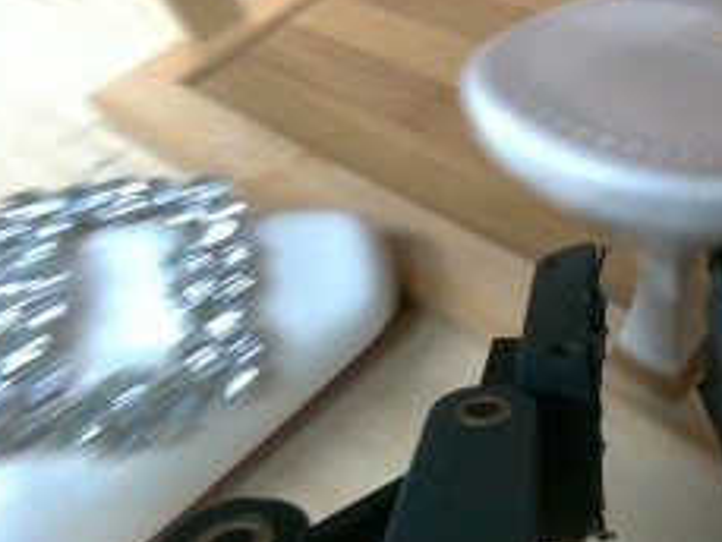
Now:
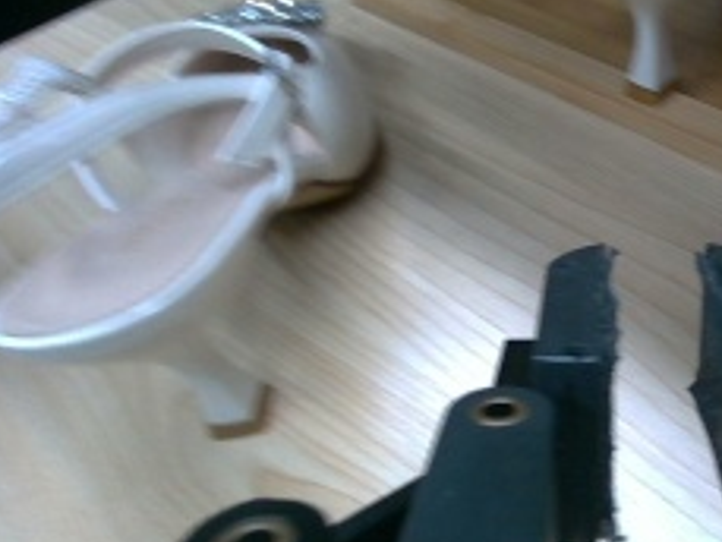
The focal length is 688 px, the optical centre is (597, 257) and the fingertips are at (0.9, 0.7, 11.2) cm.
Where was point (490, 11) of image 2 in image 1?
[340, 151]
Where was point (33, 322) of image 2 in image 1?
out of view
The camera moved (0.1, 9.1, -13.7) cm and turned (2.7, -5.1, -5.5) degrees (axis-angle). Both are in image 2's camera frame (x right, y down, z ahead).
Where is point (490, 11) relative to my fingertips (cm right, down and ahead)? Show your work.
Match in image 1: (340, 151)
Lens distortion: small
With the camera's turn undone = (340, 151) rotated by (-2.7, 5.1, 5.5) degrees = (418, 166)
Parallax in y = 166 - 11 = 155 px
Pixels from centre = 166 - 257 = -91 px
Depth = (focal length × move down - pixels from centre × move ahead) / parallax = (688 × 9.1 - (-91) × (-13.7)) / 155 = (6260.8 - 1246.7) / 155 = 5014.1 / 155 = 32.3 cm
Right of the camera = (x - centre x) × depth / focal length = (490 - 597) × 32.3 / 688 = -5.0 cm
Down from the camera = (y - centre y) × depth / focal length = (11 - 257) × 32.3 / 688 = -11.5 cm
From the fingertips = (right, down, depth) - fingertips = (-5.0, -11.5, 32.3) - (0.9, 0.7, 11.2) = (-5.9, -12.2, 21.1) cm
Between the fingers? no
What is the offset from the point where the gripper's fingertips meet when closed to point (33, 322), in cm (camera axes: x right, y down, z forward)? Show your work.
Match in image 1: out of view, so can't triangulate
Depth ≈ 14.3 cm
Right of the camera ≈ -11.9 cm
Down from the camera ≈ 1.4 cm
From the fingertips = (right, down, depth) - fingertips = (-11.9, 1.4, 14.3) - (0.9, 0.7, 11.2) = (-12.8, 0.7, 3.1) cm
Between the fingers? no
